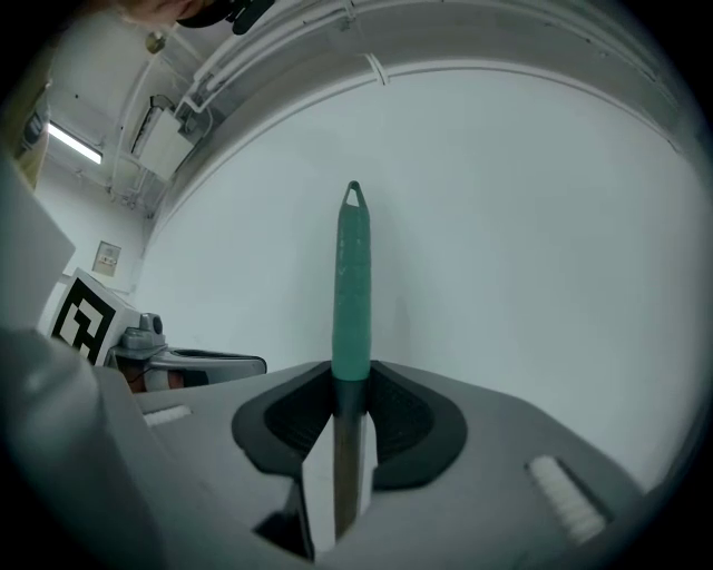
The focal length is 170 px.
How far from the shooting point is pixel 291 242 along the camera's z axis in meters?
0.336

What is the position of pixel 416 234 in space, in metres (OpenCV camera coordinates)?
(0.093, -0.075, 0.247)

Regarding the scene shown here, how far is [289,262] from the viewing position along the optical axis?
324 mm

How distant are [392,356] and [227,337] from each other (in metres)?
0.395

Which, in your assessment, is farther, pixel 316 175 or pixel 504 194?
pixel 316 175

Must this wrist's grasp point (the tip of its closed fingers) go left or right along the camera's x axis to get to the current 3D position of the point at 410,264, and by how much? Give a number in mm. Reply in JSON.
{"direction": "right", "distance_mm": 87}

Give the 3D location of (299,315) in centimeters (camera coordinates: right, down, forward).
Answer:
(-10.1, 5.9, 28.6)

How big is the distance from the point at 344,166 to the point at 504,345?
444mm

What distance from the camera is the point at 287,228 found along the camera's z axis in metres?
0.350

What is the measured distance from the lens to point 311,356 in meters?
0.259

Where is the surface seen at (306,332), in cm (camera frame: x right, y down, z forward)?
(-8.3, 8.5, 27.3)

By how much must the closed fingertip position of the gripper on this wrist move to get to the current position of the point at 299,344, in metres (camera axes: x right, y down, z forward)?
(-0.091, 0.054, 0.166)

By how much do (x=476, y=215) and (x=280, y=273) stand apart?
1.210 feet

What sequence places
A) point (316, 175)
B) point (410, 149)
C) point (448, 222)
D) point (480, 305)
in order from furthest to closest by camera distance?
1. point (316, 175)
2. point (410, 149)
3. point (448, 222)
4. point (480, 305)

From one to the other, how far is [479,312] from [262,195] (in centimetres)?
58.8

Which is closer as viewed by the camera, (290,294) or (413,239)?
(413,239)

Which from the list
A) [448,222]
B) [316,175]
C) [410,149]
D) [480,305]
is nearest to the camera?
[480,305]

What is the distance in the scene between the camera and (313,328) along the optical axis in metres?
0.270

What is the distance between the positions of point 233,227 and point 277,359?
437 mm

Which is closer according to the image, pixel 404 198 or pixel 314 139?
pixel 404 198

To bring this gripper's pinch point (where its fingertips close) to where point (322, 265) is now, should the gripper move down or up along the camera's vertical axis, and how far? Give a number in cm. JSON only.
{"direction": "up", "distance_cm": 8.3}

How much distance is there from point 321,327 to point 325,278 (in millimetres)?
82

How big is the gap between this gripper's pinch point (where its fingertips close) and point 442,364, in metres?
0.159

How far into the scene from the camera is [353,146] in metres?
0.350

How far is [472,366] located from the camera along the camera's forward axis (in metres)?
0.180

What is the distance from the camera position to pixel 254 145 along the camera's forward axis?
2.013 ft

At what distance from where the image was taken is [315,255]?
30.4cm
